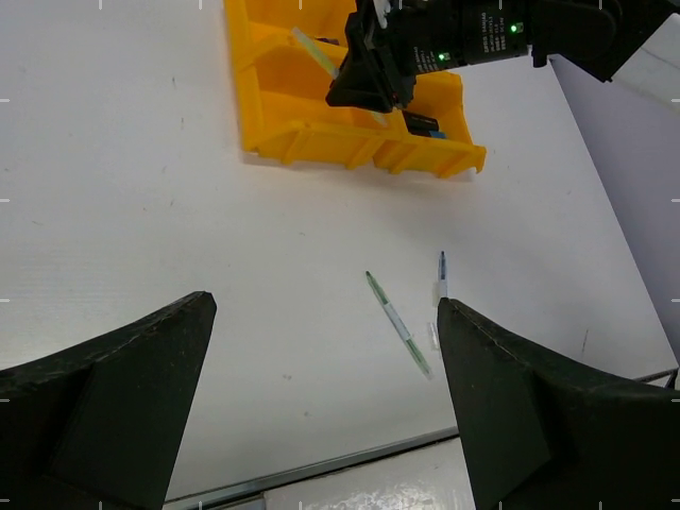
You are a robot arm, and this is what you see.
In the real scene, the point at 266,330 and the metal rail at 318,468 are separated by 140 millimetres, point to point.
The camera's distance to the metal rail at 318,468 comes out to 393 millimetres.
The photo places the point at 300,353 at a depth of 429 millimetres.
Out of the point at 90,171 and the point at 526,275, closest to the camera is the point at 90,171.
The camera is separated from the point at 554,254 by 672 millimetres.
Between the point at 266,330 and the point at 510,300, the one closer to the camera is the point at 266,330.
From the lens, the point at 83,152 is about 406 millimetres away.
